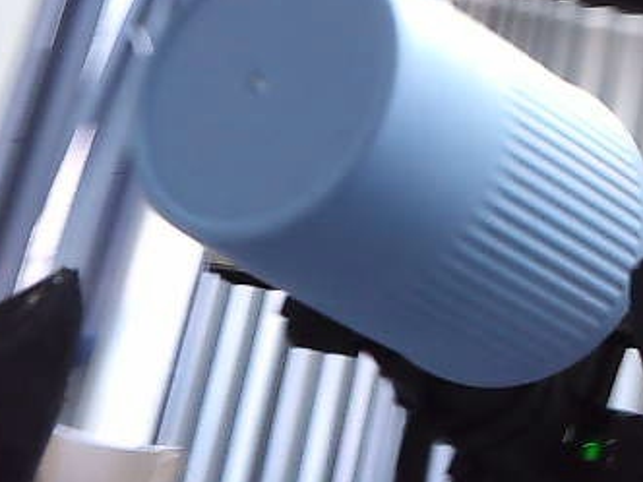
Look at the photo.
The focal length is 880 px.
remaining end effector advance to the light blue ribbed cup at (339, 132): 0.065 m
